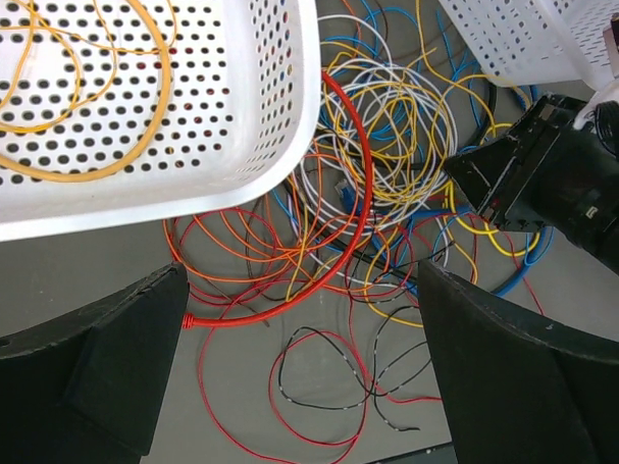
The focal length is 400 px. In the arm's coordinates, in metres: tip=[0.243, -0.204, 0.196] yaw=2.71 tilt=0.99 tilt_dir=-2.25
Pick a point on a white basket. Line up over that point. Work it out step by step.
White basket: at (239, 124)
Where the gripper would land: (224, 259)
Gap right in the image ≈ 0.006 m
Gap up in the image ≈ 0.106 m
Image right, in the arm's axes = (cos(yaw), sin(yaw)) = (cos(2.71), sin(2.71)) = (-0.908, 0.418)
Image up, in the arm's axes = (-sin(yaw), cos(yaw)) = (-0.418, -0.908)
Move = gap right × image right + gap up × image up = 0.006 × (-0.908, 0.418) + 0.106 × (-0.418, -0.908) = (-0.050, -0.094) m
New position = tip + move = (0.243, -0.204) + (-0.050, -0.094) = (0.193, -0.298) m
Distance to move = √((-0.050)² + (-0.094)²) = 0.106 m
Lined up to begin with (within 0.02 m)? 0.106 ≥ 0.02, so no
